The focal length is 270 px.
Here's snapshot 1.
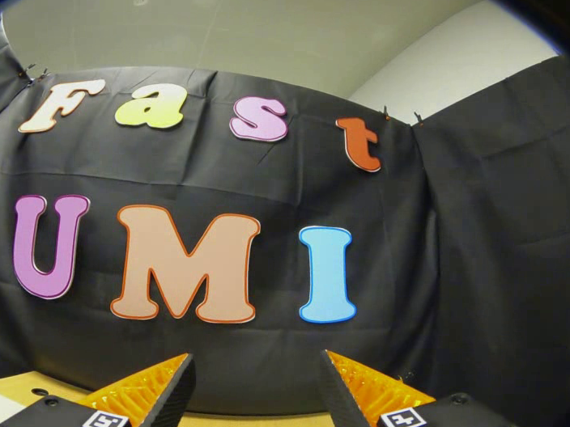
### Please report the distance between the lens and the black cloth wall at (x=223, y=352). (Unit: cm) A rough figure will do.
50

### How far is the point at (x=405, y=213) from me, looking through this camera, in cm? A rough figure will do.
83

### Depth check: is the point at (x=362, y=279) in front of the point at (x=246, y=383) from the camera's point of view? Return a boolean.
false

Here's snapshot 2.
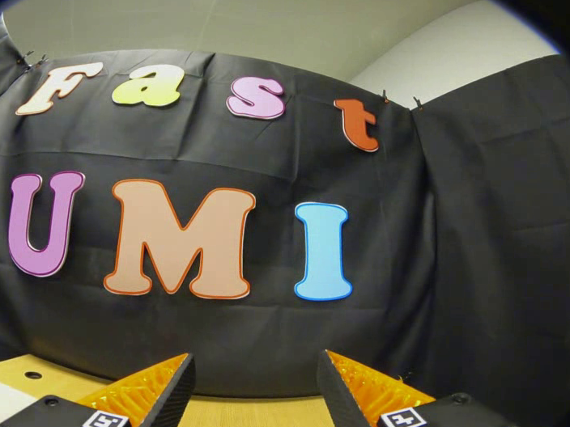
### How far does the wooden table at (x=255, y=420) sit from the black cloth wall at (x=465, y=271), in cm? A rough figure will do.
80

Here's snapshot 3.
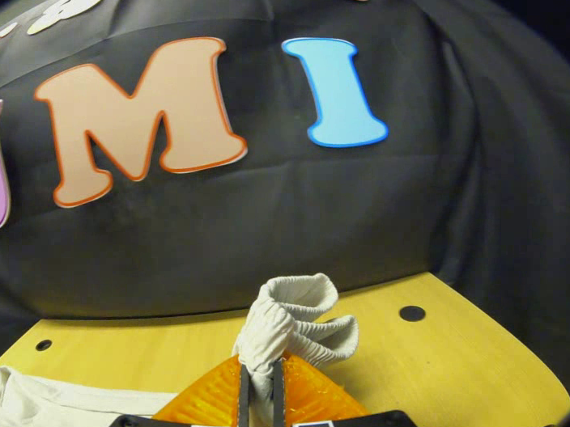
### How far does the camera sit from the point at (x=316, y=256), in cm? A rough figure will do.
40

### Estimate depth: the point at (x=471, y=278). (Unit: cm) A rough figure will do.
44

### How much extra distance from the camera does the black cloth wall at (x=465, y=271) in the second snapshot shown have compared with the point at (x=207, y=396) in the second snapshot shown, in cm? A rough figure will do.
22

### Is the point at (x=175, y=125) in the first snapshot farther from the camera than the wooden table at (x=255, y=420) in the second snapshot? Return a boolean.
true

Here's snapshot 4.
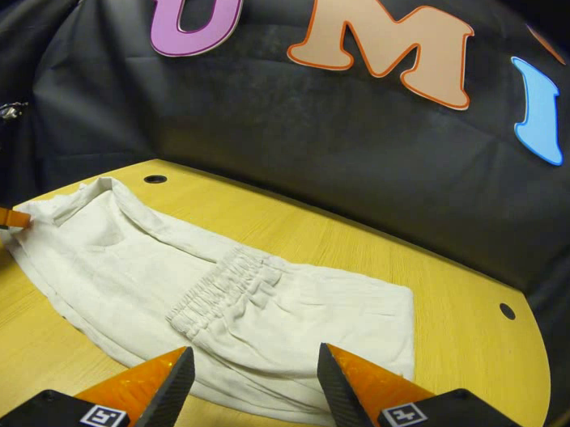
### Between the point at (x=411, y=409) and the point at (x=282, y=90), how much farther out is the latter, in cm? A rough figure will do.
39

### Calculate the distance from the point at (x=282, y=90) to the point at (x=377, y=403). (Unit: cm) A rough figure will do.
52

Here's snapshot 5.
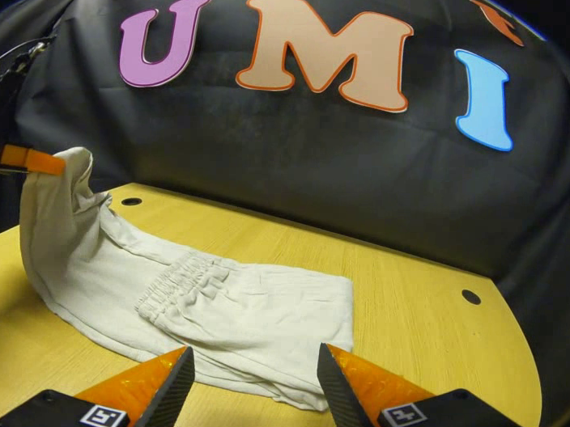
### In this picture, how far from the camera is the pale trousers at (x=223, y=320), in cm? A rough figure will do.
26

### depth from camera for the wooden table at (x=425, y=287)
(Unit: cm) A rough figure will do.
45

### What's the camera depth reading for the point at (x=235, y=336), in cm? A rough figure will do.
23

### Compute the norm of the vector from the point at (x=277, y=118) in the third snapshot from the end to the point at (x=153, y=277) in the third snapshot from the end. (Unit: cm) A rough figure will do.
32

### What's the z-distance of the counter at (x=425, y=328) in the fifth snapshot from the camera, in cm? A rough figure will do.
34

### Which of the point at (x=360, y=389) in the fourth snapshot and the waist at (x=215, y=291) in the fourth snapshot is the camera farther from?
waist at (x=215, y=291) in the fourth snapshot

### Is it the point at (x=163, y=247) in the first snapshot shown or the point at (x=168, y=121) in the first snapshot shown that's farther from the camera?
point at (x=168, y=121) in the first snapshot shown

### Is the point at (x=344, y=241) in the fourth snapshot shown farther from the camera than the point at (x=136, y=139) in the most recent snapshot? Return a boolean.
false

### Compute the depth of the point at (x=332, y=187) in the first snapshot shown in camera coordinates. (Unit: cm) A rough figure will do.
76

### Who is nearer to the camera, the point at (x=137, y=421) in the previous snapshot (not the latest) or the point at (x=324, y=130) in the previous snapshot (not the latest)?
point at (x=137, y=421) in the previous snapshot (not the latest)

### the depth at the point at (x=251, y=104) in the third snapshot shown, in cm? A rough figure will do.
32

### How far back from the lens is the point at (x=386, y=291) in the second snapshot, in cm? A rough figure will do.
69

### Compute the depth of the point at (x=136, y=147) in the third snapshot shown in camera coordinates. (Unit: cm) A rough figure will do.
29

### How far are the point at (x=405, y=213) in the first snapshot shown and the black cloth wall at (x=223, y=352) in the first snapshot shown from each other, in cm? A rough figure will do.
74

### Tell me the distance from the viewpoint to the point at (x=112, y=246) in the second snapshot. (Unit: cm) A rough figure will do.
48

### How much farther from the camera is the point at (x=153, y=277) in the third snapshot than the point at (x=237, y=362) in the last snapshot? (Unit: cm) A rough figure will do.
14

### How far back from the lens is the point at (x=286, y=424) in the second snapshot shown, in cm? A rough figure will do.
39

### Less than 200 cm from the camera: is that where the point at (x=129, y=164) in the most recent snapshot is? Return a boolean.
true

